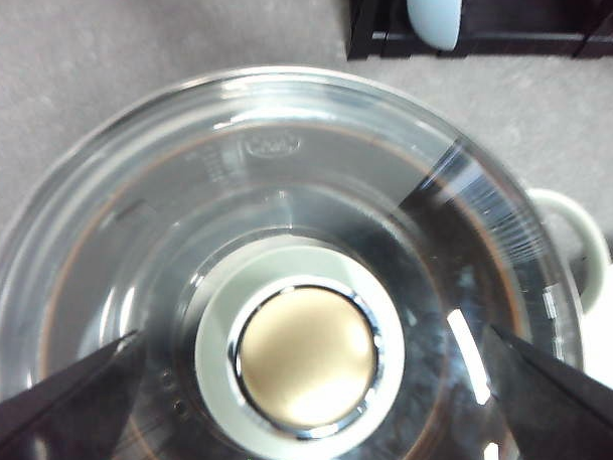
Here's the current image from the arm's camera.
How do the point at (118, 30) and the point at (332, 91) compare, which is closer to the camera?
The point at (332, 91).
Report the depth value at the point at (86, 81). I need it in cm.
34.8 cm.
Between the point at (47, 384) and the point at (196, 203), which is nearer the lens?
The point at (47, 384).
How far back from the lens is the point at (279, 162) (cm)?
23.0 cm.
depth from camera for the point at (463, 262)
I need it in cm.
22.8 cm.
